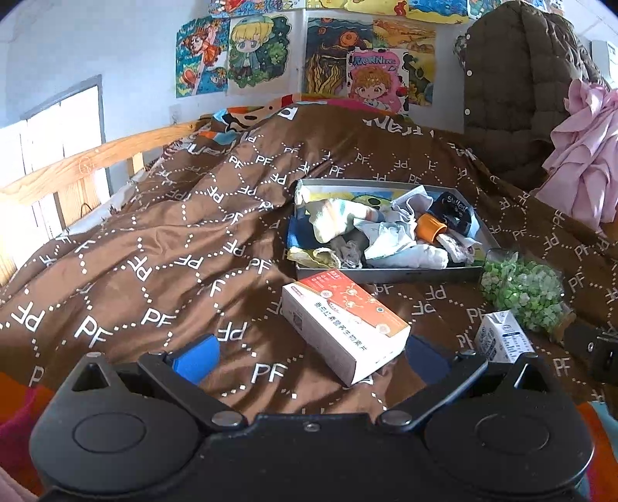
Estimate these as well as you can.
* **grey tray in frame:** Yes.
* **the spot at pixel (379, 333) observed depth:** 28 centimetres.
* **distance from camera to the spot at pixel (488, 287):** 38 centimetres.
